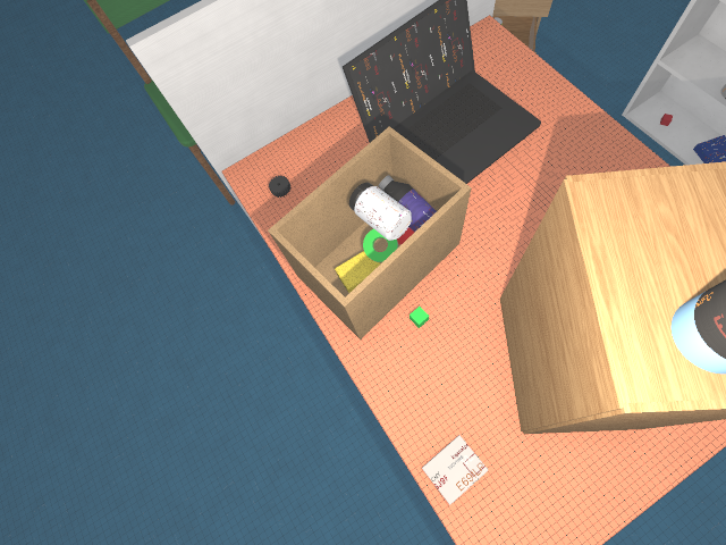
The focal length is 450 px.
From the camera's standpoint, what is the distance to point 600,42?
7.386 ft

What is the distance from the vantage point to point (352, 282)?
92.2 centimetres

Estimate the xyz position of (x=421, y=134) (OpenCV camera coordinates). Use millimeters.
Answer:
(141, -332, 1077)

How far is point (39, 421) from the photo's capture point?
1.82m

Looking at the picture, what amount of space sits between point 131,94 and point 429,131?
2.10 metres

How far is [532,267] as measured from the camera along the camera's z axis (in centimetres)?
67.1

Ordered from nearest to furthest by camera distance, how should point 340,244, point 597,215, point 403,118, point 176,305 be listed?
point 597,215, point 340,244, point 403,118, point 176,305

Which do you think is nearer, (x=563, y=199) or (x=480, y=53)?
(x=563, y=199)

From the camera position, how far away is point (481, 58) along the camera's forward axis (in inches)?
45.80

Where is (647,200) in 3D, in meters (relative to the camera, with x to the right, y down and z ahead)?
(0.318, -0.081, 0.500)

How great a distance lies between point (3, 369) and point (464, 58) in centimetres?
218.8

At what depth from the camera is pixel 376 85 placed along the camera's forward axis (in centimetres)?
98.9

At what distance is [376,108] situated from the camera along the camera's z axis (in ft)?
3.35

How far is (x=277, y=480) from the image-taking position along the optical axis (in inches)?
64.43

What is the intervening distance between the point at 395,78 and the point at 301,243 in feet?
1.47

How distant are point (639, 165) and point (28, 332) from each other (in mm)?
2367

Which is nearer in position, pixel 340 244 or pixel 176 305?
pixel 340 244
